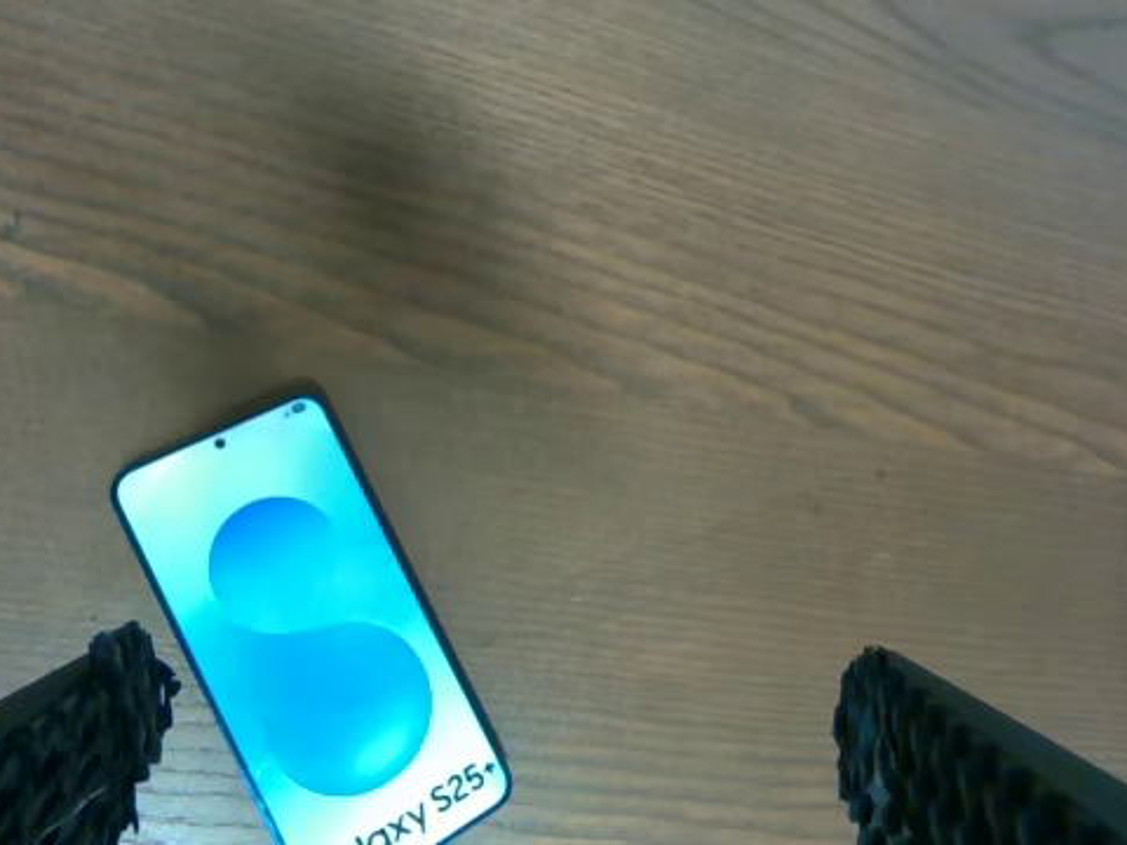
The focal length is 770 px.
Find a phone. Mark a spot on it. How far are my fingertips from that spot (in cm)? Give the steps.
Where the fingertips would meet: pixel (493, 693), depth ≈ 9.5 cm
Phone: pixel (273, 562), depth ≈ 25.3 cm
Ahead = object depth − fingertip depth = 25.3 − 9.5 = 15.8 cm
Right of the fingertips ≈ -7.5 cm
Down from the fingertips ≈ 1.2 cm
Total distance = √(ahead² + right² + down²) = √(15.8² + (-7.5)² + 1.2²) = 17.5 cm
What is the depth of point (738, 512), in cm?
31.5
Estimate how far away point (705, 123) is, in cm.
34.9
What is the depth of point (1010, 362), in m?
0.374
